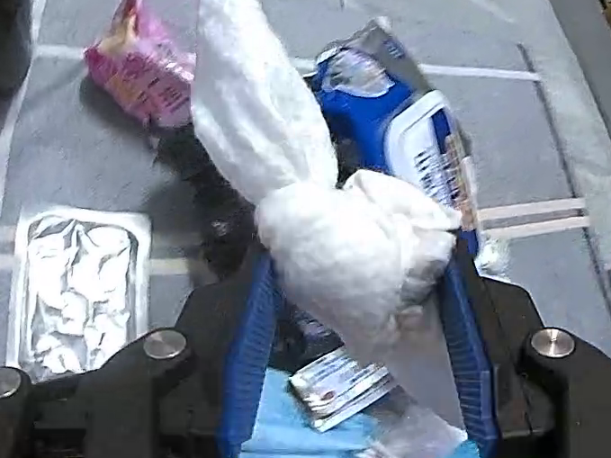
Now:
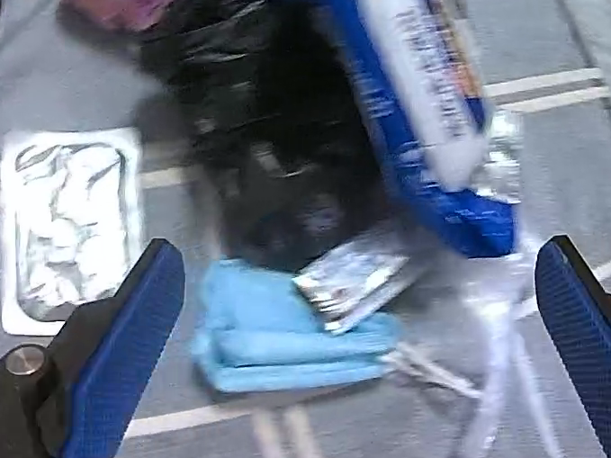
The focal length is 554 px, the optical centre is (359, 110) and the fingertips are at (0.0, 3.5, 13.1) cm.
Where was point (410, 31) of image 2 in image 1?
[424, 171]
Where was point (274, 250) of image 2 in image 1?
[274, 351]
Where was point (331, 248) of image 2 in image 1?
[325, 354]
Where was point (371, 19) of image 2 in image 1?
[391, 157]
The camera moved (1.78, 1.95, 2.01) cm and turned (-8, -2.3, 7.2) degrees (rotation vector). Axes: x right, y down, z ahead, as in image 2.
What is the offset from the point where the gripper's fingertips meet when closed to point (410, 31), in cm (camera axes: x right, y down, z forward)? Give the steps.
Match in image 1: (424, 171)
Lens distortion: small
With the camera's turn undone = (424, 171) rotated by (8, 2.3, -7.2) degrees = (449, 84)
Parallax in y = 84 - 31 = 53 px
Pixels from centre = 84 - 110 = -26 px
Depth = (focal length · move down - pixels from centre · move ahead) / parallax = (554 · 1.95 - (-26) · 2.01) / 53 = (1080.3 - (-52.26)) / 53 = 1132.56 / 53 = 21.4 cm
Right of the camera = (x - centre x) · depth / focal length = (410 - 359) · 21.4 / 554 = 2.0 cm
Down from the camera = (y - centre y) · depth / focal length = (31 - 110) · 21.4 / 554 = -3.1 cm
Offset = (right, down, depth) - fingertips = (2.0, -3.1, 21.4) - (0.0, 3.5, 13.1) = (2.0, -6.6, 8.3) cm
If I closed now, would that point be between the fingertips? no
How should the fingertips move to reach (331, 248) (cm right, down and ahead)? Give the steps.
Match in image 1: (325, 354)
Lens distortion: noticeable, but triangulation still works here
With the camera's turn undone = (325, 354) rotated by (8, 2.3, -7.2) degrees = (373, 267)
Parallax in x = 373 - 331 = 42 px
Pixels from centre = 373 - 359 = 14 px
Depth = (focal length · move right - pixels from centre · move ahead) / parallax = (554 · 1.78 - 14 · 2.01) / 42 = (986.12 - 28.14) / 42 = 957.98 / 42 = 22.8 cm
Right of the camera = (x - centre x) · depth / focal length = (331 - 359) · 22.8 / 554 = -1.2 cm
Down from the camera = (y - centre y) · depth / focal length = (248 - 110) · 22.8 / 554 = 5.7 cm
Offset = (right, down, depth) - fingertips = (-1.2, 5.7, 22.8) - (0.0, 3.5, 13.1) = (-1.2, 2.2, 9.7) cm
If I closed now, would that point be between the fingertips? no
